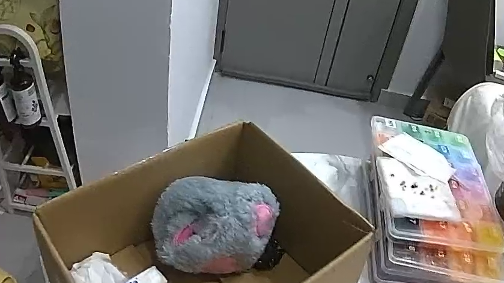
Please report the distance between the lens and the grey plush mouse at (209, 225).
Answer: About 13.2 in
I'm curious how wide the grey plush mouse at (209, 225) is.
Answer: About 3.8 in
